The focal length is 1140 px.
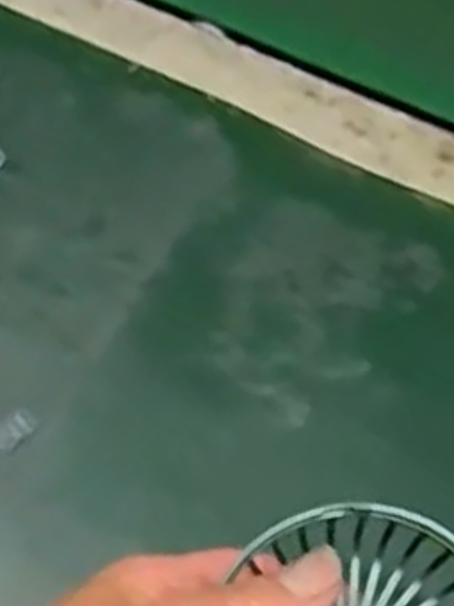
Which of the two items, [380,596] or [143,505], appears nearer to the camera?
[380,596]

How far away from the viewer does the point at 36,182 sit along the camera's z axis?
0.465m

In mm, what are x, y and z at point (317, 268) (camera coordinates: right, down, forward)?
(35, -13, 447)

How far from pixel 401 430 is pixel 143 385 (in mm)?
96

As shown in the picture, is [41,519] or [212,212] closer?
[41,519]

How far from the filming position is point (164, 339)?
431mm

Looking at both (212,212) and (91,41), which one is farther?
(91,41)

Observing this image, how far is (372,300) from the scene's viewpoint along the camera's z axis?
1.450 ft

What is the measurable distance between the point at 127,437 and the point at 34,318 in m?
0.061

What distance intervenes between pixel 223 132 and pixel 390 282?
0.304 feet

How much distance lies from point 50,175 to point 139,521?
0.148 meters

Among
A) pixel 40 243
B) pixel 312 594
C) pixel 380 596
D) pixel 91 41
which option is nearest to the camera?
pixel 312 594

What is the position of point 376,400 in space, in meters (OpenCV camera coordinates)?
(0.056, 0.036, 0.423)

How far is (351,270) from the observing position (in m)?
0.447

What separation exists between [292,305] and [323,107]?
0.096 m

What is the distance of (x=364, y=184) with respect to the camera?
46.5cm

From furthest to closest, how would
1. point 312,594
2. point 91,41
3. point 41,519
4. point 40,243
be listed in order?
point 91,41
point 40,243
point 41,519
point 312,594

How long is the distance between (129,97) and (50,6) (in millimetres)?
63

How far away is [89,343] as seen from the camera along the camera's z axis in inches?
17.01

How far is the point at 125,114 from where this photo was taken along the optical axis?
0.479 meters

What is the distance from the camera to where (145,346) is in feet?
1.411

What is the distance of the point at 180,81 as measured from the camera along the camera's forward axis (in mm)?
489

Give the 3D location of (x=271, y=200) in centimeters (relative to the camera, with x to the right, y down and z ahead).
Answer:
(1.8, -4.0, 45.9)
